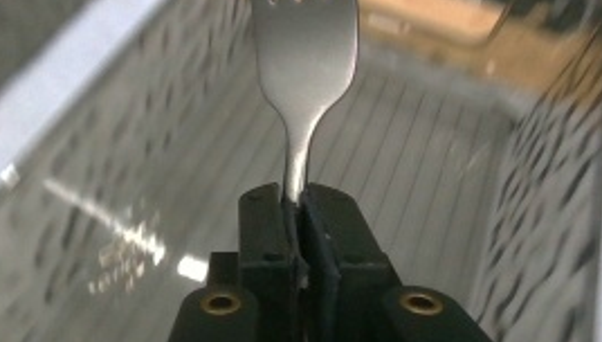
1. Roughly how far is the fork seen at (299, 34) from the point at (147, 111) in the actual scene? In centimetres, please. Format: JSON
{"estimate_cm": 9.6}
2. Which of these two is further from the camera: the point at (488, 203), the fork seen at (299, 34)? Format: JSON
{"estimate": "point at (488, 203)"}
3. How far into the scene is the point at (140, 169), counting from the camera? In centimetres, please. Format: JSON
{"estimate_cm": 19.9}
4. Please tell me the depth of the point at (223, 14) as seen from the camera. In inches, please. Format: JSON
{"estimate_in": 9.0}
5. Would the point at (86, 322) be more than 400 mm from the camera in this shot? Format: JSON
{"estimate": false}
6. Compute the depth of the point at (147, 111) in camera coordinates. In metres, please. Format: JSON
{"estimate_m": 0.185}
